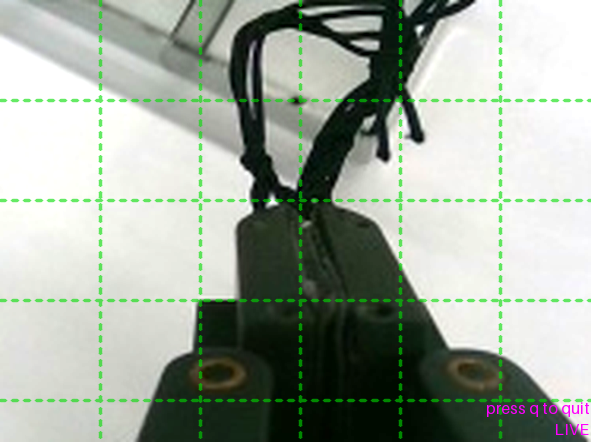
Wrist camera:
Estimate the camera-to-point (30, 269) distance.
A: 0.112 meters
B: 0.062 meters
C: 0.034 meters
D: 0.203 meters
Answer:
D
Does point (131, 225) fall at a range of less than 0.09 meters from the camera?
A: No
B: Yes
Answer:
A
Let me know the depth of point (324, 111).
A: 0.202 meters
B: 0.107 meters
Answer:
A
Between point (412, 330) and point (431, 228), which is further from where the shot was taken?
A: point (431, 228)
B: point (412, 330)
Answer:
A
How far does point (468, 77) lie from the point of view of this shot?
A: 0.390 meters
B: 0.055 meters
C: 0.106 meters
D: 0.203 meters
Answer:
D
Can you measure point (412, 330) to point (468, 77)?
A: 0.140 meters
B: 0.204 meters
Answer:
A
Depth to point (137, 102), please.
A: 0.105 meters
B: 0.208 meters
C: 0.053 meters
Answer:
B
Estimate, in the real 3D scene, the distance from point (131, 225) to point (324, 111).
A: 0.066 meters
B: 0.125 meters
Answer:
A
